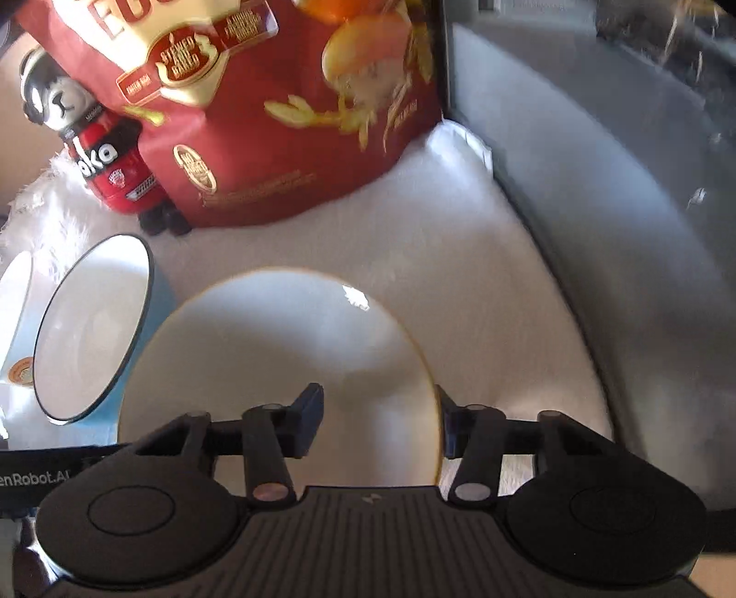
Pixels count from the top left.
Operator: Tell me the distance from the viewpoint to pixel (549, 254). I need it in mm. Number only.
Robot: 174
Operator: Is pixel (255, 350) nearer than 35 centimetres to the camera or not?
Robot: Yes
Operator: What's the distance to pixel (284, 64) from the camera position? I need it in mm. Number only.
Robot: 166
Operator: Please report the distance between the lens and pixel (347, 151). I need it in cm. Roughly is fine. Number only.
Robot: 24
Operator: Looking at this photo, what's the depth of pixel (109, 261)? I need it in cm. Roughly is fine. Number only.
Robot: 20
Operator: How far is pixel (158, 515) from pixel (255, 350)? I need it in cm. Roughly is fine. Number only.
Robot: 10
